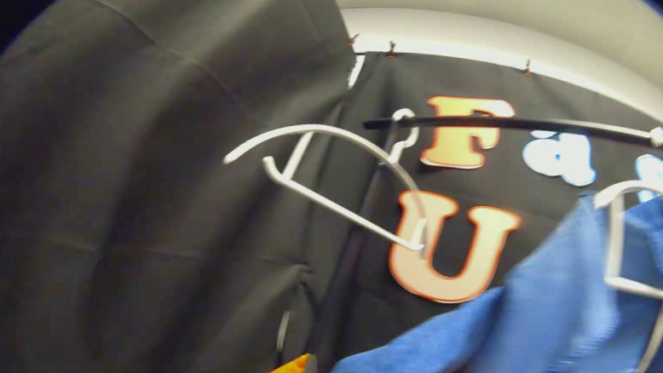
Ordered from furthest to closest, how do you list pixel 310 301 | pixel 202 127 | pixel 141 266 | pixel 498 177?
pixel 310 301 → pixel 498 177 → pixel 202 127 → pixel 141 266

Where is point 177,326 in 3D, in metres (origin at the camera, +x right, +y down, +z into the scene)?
(-0.371, 0.351, 0.483)

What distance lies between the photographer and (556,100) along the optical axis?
0.666m

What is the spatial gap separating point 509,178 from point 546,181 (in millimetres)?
116

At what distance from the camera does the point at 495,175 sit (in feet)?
2.138

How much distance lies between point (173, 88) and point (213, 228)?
0.359 meters

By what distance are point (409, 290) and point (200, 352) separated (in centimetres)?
59.0

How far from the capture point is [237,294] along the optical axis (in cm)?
63.8

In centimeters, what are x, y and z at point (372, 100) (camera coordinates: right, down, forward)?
(14.7, -36.5, 96.3)

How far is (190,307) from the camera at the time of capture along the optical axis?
519mm

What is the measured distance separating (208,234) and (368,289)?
471 millimetres

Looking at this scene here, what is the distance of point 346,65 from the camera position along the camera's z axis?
101.2 cm

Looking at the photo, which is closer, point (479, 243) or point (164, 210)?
point (164, 210)

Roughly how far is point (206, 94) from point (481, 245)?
2.426ft

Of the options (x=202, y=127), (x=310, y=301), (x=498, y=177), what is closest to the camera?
(x=202, y=127)

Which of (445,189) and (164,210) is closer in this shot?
(164,210)

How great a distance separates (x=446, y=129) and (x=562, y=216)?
45.3cm

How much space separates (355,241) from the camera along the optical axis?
34.7cm

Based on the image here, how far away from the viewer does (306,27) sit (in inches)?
27.95

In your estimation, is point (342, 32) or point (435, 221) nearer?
point (435, 221)

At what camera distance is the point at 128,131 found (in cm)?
36.4

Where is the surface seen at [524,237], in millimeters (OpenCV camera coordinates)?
(480, 126, 545)

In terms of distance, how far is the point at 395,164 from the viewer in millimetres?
371
